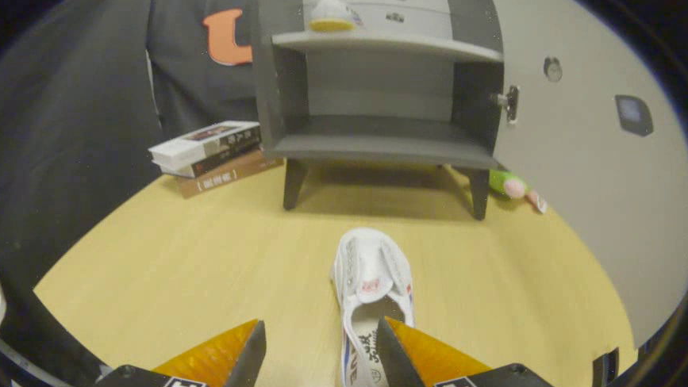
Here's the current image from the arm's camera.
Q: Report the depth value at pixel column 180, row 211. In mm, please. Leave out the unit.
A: 450
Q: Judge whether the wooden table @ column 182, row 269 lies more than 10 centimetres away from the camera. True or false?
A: True.
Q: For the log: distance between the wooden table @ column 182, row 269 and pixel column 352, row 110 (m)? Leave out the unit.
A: 0.522
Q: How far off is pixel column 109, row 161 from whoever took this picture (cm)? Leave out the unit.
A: 65.1
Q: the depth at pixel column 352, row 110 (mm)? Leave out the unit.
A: 599
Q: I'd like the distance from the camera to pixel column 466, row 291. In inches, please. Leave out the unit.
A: 10.5
